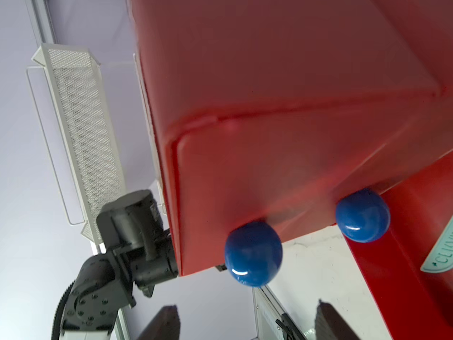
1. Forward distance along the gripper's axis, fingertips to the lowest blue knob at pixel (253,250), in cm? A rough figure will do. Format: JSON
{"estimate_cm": 3}
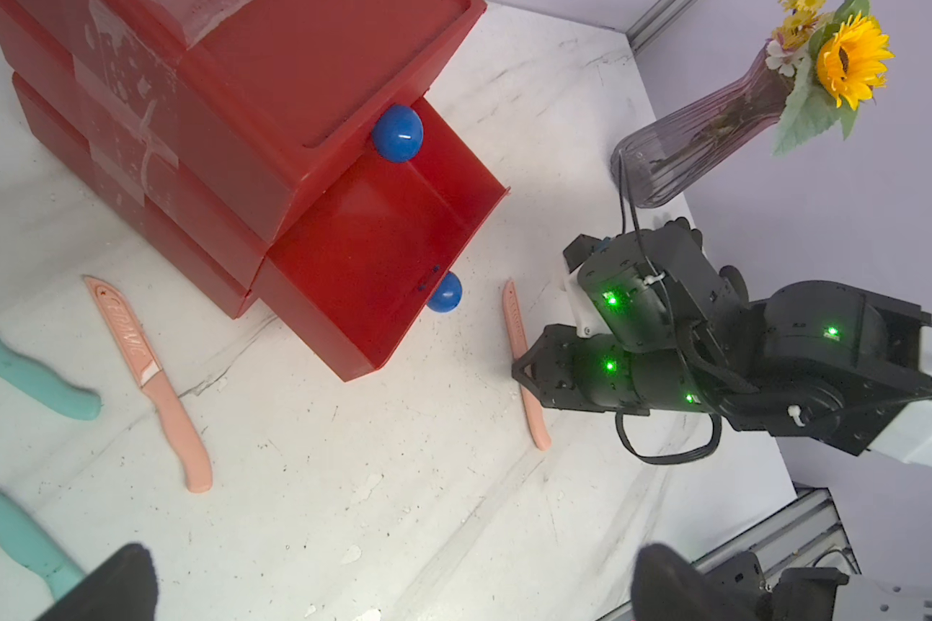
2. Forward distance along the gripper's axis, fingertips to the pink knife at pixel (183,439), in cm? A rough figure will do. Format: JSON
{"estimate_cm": 21}
